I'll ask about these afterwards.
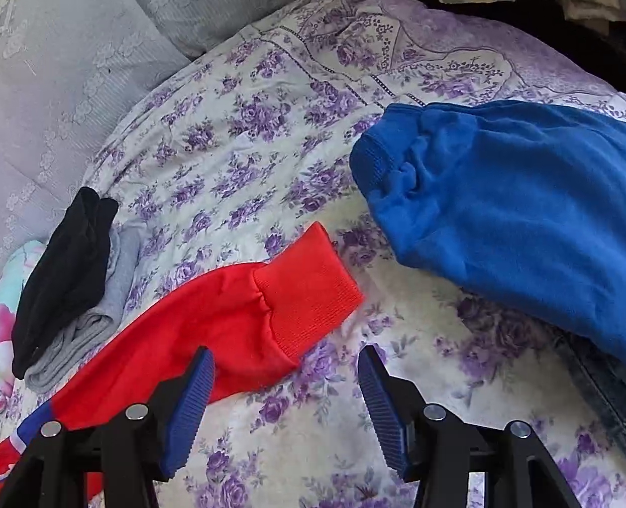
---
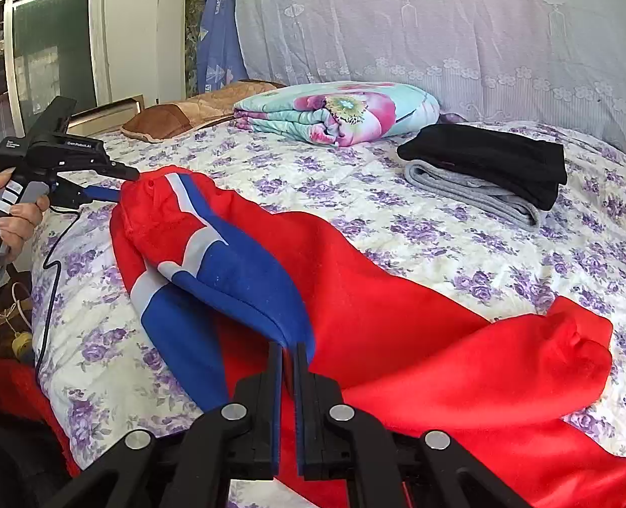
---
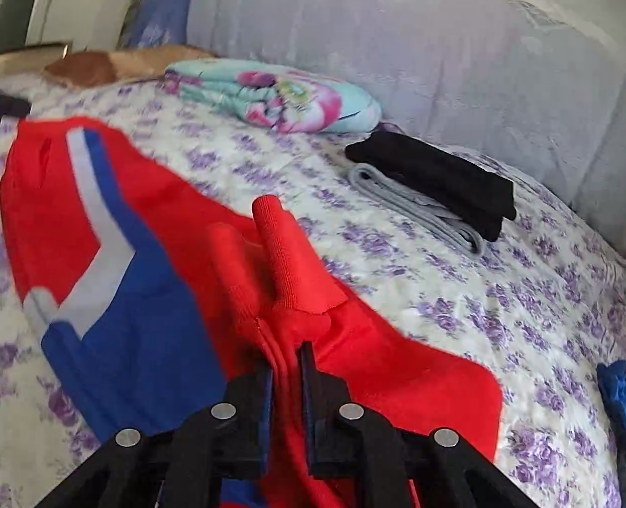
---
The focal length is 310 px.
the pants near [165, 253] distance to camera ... 7.5 in
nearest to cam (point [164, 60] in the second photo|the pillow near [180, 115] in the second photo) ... The pillow near [180, 115] in the second photo
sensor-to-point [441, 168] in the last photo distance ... 17.9 in
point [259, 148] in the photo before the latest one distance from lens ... 23.9 in
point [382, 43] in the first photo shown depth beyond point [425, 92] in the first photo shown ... 2.2 in
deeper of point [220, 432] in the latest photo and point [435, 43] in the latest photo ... Point [435, 43] in the latest photo
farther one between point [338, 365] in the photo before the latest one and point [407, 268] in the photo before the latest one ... Point [407, 268] in the photo before the latest one
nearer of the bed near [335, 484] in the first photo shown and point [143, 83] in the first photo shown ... The bed near [335, 484] in the first photo shown
